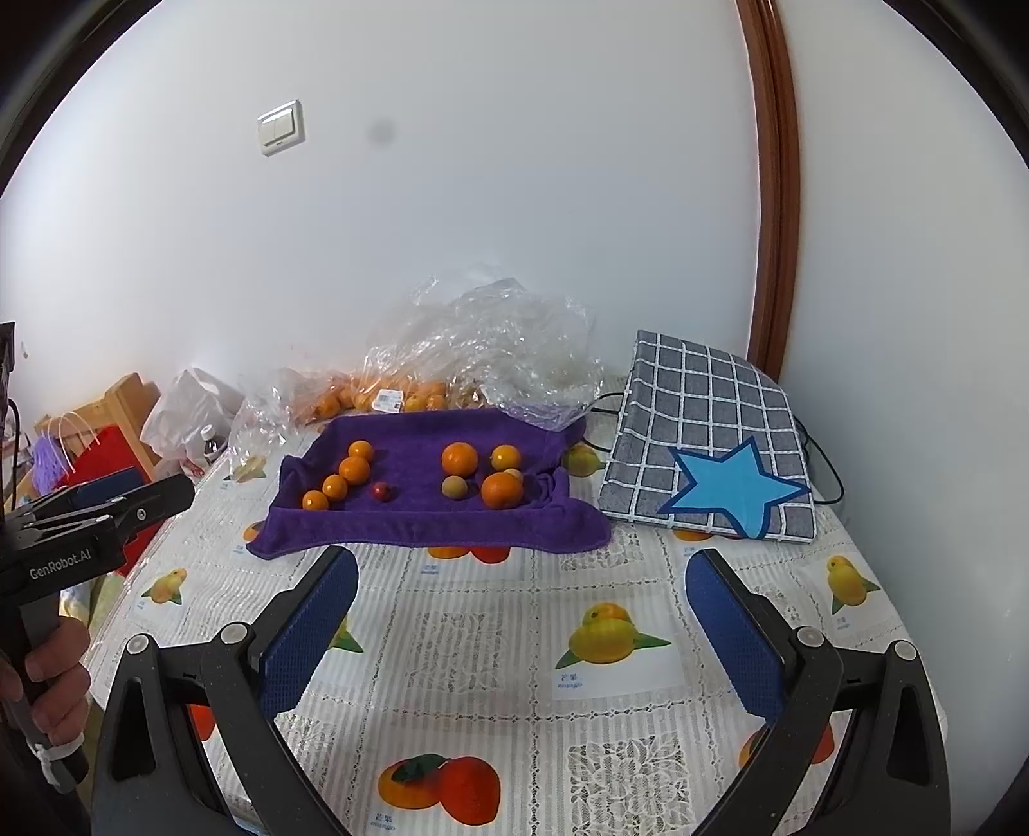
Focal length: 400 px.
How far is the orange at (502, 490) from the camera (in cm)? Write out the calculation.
True size ~ 4.3 cm
Opposite edges: (480, 490), (522, 490)
Size in pixels = 522 - 480 = 42 px
Depth = focal length * true size / size in pixels = 400 * 4.3 / 42 = 41.0 cm
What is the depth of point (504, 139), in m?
0.473
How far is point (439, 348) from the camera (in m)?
0.629
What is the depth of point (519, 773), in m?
0.193
